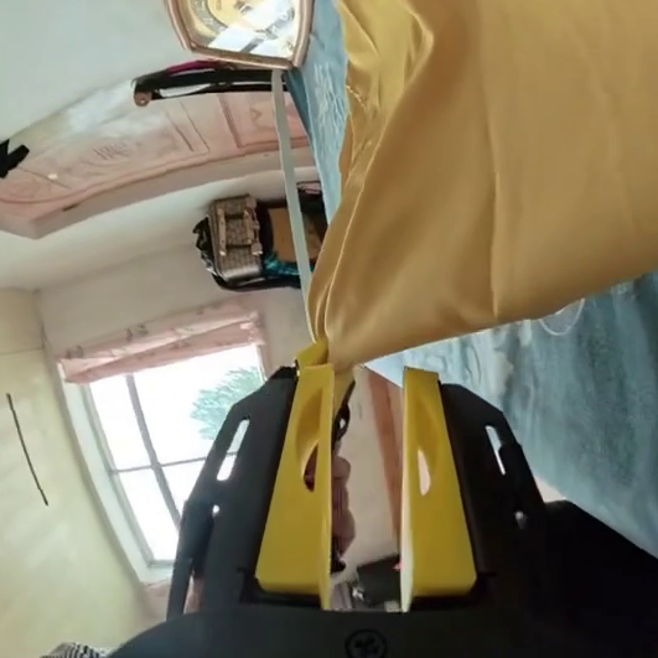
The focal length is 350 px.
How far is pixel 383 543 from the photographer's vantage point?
3296 millimetres

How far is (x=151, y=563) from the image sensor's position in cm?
335.4

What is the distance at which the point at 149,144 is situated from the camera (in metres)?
1.569

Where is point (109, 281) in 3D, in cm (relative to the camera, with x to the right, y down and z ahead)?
(-210.0, -50.3, 301.0)

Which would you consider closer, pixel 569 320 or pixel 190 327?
pixel 569 320

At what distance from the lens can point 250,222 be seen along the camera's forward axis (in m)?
2.368

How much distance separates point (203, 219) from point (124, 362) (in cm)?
163.2

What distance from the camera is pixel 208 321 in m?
3.119

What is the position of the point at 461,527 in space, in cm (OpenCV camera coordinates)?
(2.7, 4.1, 6.1)

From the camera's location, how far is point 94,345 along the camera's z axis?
301.3cm

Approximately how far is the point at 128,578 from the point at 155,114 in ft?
14.548

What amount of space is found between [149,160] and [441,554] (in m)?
2.229

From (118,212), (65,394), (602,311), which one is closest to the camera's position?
(602,311)

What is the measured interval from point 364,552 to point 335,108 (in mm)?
3938

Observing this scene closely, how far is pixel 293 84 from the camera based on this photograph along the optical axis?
3.152 feet

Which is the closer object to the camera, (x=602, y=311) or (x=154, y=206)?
(x=602, y=311)

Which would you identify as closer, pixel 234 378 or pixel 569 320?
pixel 569 320

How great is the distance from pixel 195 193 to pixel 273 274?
0.794 metres

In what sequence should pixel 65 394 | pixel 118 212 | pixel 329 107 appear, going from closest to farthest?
pixel 329 107
pixel 118 212
pixel 65 394

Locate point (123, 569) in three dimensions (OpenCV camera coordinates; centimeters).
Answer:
(-248.8, 262.2, 302.1)

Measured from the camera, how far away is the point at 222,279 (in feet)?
8.241

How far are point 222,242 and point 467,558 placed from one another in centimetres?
250.7

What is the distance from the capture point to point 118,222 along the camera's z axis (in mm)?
2214
